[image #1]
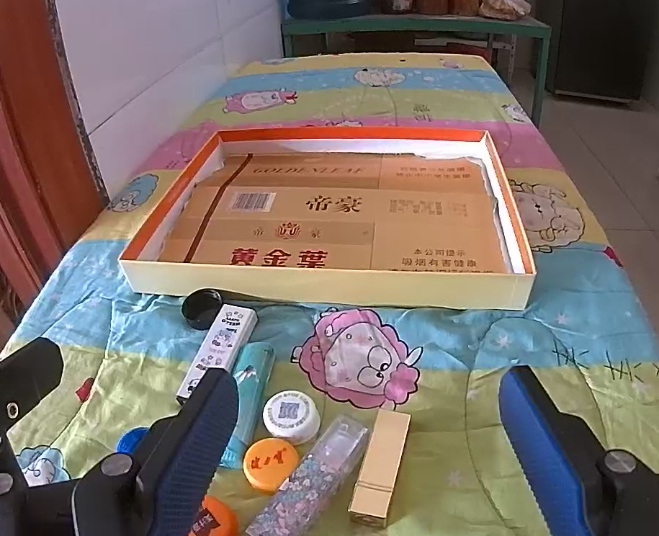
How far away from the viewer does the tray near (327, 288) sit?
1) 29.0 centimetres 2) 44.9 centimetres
1) 29.0 centimetres
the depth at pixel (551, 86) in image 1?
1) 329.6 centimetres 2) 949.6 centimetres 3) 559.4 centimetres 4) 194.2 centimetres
4) 194.2 centimetres
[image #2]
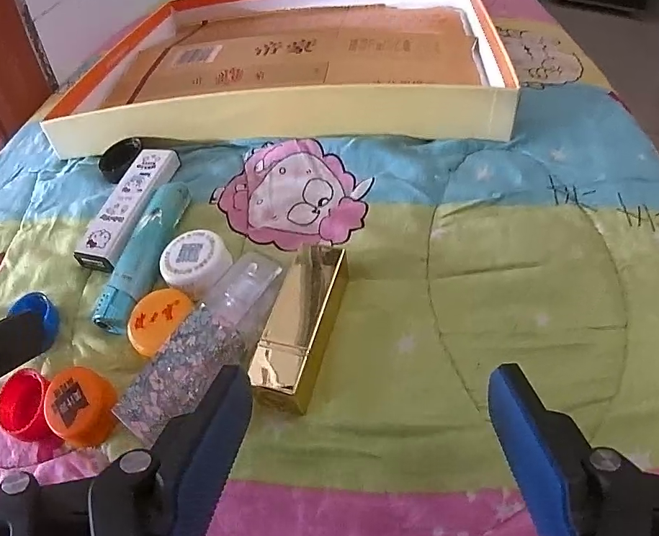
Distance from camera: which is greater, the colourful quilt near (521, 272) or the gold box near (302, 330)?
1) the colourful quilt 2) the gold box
1) the colourful quilt
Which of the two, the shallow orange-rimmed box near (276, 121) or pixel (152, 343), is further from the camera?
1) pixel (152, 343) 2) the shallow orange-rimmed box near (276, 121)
2) the shallow orange-rimmed box near (276, 121)
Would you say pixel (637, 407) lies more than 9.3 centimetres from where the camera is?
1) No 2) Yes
2) Yes
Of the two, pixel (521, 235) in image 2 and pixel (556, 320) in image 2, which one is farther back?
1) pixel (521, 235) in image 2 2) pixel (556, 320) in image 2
1) pixel (521, 235) in image 2
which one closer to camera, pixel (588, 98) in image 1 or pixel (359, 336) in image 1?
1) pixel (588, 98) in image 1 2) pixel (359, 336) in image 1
2) pixel (359, 336) in image 1
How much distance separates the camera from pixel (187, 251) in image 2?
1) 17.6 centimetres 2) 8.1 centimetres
1) 17.6 centimetres
